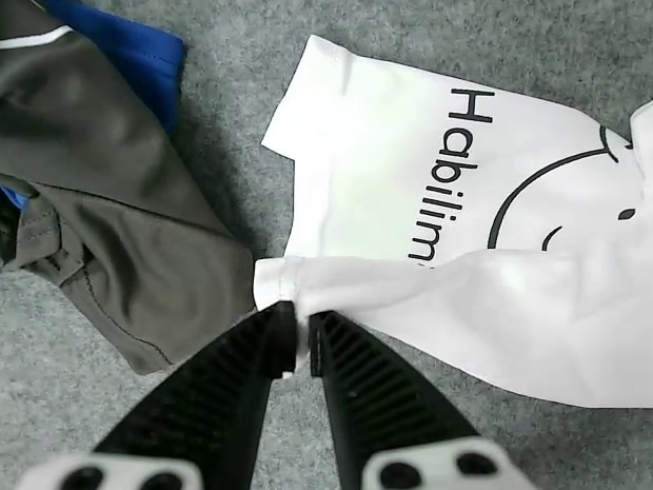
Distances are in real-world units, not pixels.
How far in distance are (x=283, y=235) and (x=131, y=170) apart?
0.078 meters

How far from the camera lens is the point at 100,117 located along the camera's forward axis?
203 mm

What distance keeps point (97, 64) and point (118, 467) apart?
7.14 inches

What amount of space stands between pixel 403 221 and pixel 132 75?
14.9 centimetres

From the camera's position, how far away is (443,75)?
8.79 inches

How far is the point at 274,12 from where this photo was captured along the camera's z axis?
22.4cm

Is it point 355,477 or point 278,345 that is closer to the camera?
point 355,477

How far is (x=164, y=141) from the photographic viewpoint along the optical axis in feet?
0.695

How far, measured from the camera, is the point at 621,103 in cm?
21.8

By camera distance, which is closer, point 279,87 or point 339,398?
point 339,398

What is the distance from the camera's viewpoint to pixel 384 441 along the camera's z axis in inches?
3.29

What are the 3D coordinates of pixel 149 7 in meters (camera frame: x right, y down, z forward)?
(-0.085, -0.114, 0.228)

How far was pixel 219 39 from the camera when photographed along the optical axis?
229 millimetres

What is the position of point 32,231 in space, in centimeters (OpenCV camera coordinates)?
(-13.3, -0.6, 21.5)

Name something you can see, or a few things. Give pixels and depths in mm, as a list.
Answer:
- bright blue shirt (129, 52): 227 mm
- dark grey shirt (119, 200): 206 mm

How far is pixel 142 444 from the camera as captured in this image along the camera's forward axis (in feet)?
0.263

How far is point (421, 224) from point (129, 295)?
143mm

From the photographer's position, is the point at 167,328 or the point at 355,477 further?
the point at 167,328
